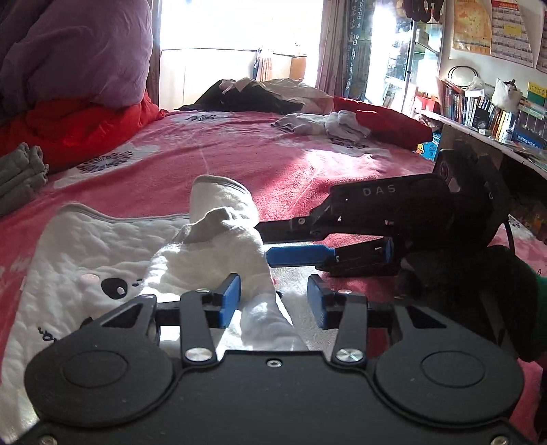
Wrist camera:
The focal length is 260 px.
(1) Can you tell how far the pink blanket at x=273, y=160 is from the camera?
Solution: 0.436 meters
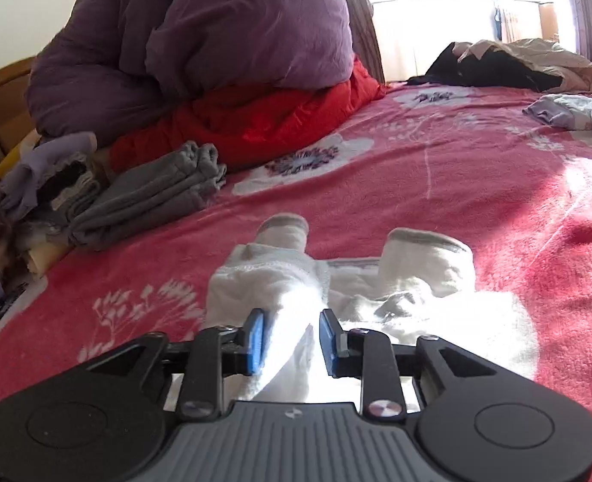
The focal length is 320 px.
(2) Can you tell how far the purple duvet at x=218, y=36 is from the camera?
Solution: 0.449 meters
